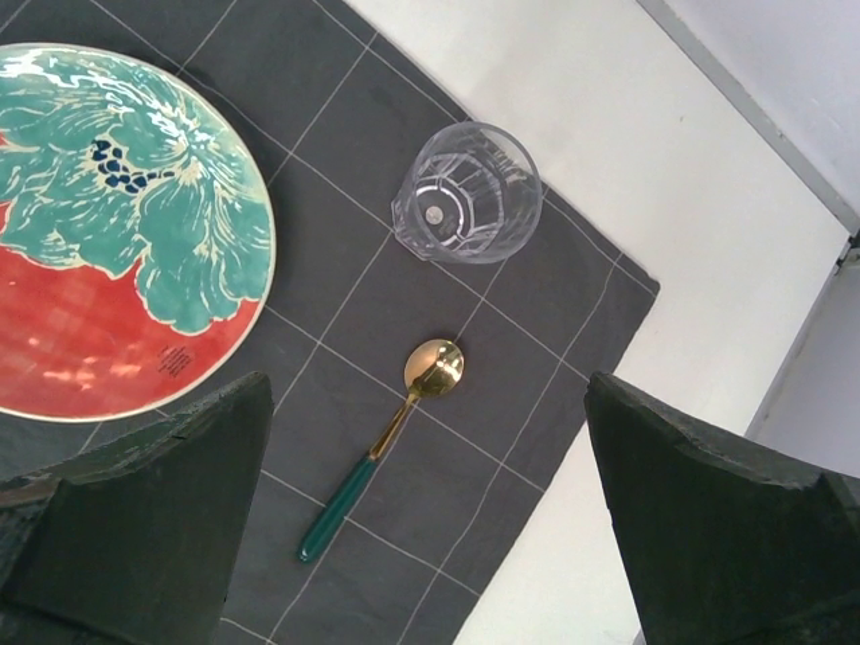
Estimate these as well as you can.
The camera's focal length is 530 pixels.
From the hand's current position, the green handle is to the left.
Along where the gripper points, the separation between its tips and the spoon is 12.8 cm.
Looking down the gripper's axis, the fingertips are behind the green handle by 4.2 cm.
The off-center distance of the spoon from the gripper centerline is 0.3 cm right.
